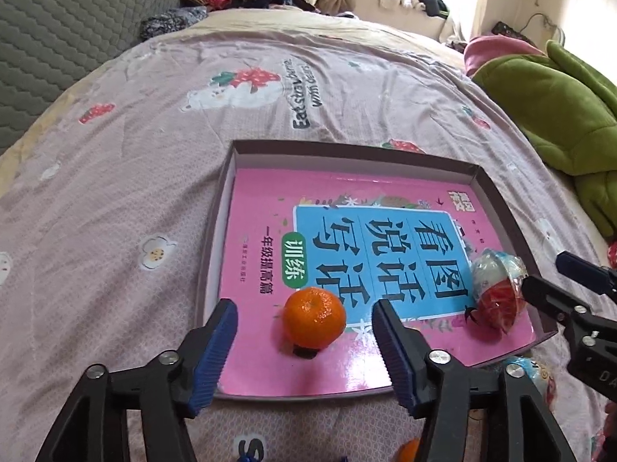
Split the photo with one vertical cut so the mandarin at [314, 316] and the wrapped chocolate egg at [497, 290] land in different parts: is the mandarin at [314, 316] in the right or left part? left
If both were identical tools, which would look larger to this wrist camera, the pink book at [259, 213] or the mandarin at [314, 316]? the mandarin
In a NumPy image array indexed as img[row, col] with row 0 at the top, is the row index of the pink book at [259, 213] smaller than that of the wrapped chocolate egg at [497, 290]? yes
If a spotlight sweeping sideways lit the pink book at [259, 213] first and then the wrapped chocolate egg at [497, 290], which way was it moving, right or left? right
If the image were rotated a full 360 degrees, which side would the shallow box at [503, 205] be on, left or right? right
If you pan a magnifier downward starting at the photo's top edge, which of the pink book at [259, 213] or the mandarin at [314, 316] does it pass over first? the pink book
